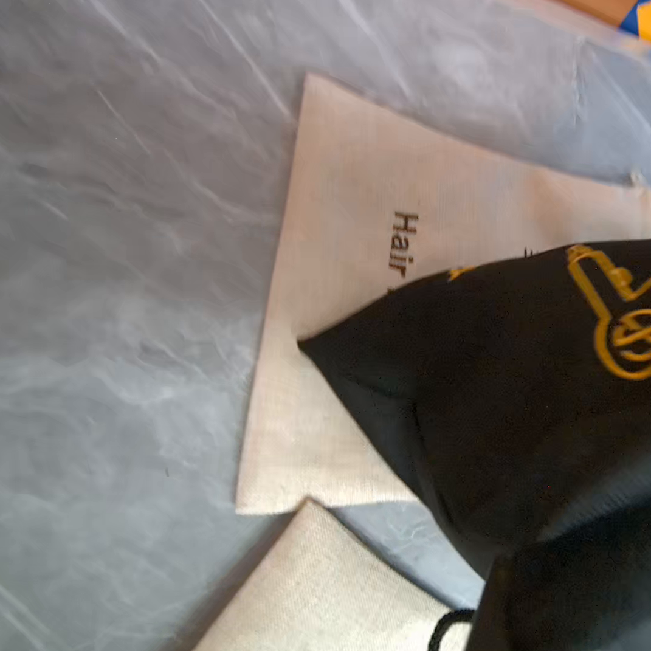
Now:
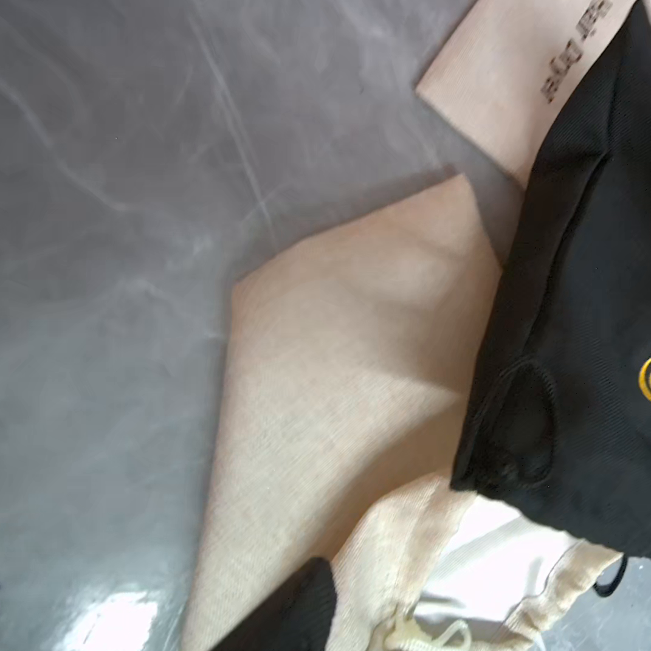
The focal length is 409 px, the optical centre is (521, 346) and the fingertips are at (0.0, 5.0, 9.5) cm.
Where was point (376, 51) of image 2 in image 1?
[171, 414]
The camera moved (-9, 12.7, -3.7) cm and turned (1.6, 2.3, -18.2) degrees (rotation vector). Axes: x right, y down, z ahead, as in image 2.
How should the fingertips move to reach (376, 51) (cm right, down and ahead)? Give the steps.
In image 1: (171, 414)
Lens distortion: small, but non-square pixels can throw off triangulation
Depth ≈ 21.4 cm
Right of the camera ≈ -7.6 cm
Down from the camera ≈ -14.5 cm
Offset = (right, down, depth) − fingertips = (-7.6, -14.5, 21.4) − (0.0, 5.0, 9.5) = (-7.6, -19.5, 11.9) cm
Between the fingers? no
